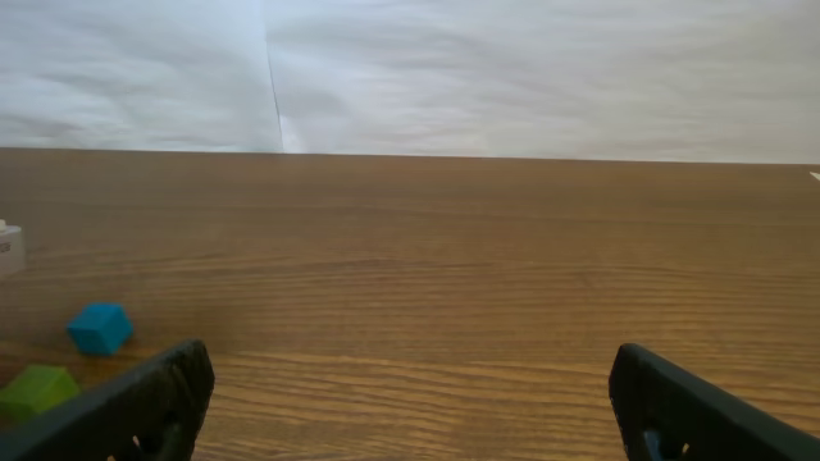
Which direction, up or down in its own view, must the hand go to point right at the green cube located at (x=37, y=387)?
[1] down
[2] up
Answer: 1
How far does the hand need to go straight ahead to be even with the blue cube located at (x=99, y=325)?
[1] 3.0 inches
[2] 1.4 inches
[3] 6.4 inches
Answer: 3
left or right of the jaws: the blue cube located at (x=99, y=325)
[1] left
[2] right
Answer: 1
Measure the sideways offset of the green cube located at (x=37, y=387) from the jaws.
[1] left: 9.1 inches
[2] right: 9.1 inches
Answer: 1
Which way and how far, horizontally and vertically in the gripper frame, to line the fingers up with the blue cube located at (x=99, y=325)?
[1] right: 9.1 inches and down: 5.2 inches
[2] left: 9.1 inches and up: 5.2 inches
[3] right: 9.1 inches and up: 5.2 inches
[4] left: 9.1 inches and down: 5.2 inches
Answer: 4
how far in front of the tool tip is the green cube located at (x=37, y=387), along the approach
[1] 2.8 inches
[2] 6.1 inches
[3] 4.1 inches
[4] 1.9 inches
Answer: 3
